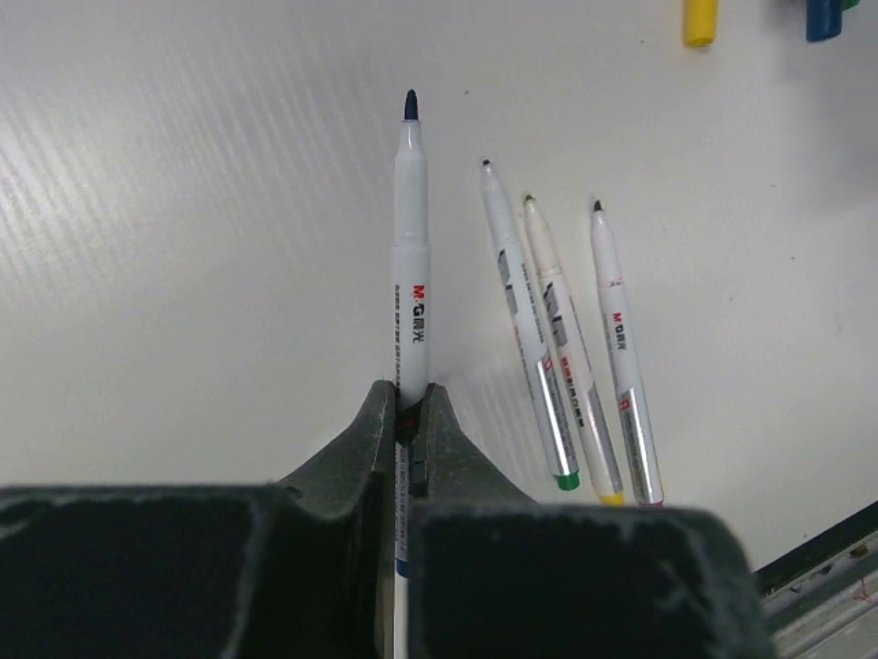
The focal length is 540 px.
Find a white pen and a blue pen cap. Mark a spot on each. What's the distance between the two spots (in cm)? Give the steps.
White pen: pixel (553, 426), depth ≈ 20.8 cm
Blue pen cap: pixel (821, 24), depth ≈ 21.8 cm
Offset in the image plane ≈ 19.8 cm
Depth offset = 21.8 - 20.8 = 1.0 cm
Straight-line distance = √(offset in the image plane² + depth offset²) = √(19.8² + 1.0²) = 19.8 cm
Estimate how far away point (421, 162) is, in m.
0.128
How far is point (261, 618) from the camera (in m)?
0.034
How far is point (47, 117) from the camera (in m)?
0.159
